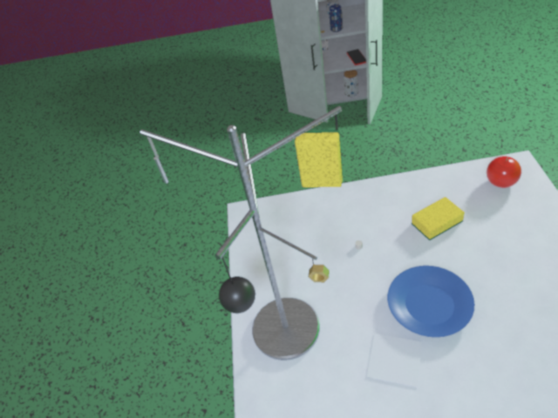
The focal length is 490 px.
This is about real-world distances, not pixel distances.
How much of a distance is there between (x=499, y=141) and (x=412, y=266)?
1727 mm

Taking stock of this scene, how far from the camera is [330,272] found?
105.8cm

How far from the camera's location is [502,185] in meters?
1.117

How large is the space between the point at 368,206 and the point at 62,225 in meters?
1.909

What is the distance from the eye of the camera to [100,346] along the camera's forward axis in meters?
2.001

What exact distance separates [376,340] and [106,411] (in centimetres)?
130.0

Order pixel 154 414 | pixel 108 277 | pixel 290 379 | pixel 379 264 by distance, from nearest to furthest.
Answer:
1. pixel 290 379
2. pixel 379 264
3. pixel 154 414
4. pixel 108 277

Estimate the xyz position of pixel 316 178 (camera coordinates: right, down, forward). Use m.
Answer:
(0.057, -0.046, 0.744)

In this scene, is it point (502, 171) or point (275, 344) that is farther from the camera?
point (502, 171)

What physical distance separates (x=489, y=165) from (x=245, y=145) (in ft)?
2.041

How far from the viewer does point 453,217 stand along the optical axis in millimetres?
1070

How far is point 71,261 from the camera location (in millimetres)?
2348

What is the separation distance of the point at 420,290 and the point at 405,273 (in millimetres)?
45

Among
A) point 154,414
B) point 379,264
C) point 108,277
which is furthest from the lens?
point 108,277

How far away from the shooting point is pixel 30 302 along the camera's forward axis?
2.213m

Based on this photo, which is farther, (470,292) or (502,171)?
(502,171)

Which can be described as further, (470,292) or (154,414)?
(154,414)

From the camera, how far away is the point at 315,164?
2.370 feet

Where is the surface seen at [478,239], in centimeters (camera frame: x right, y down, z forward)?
(43.2, 6.7, 105.8)

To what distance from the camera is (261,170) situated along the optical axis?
2.595 meters

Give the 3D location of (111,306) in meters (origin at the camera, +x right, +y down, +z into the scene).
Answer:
(-0.733, 0.425, 2.132)

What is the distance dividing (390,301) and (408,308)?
3.9 centimetres

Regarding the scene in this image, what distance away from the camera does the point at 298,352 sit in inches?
36.49
